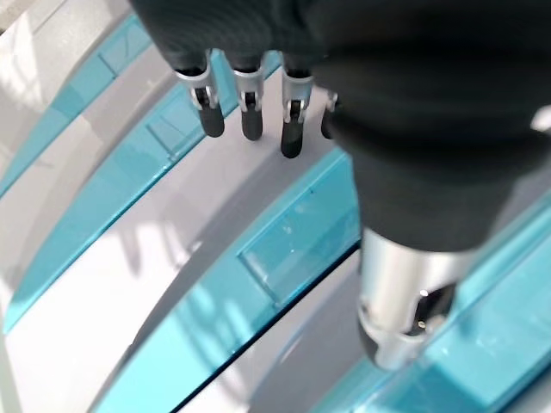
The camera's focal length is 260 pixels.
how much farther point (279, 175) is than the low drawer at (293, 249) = 2.4 centimetres
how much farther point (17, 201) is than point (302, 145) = 7.6 centimetres
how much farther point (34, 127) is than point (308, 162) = 10.4 centimetres
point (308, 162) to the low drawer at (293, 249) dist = 6.1 centimetres
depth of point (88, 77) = 26.7 centimetres
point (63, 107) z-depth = 26.8 centimetres
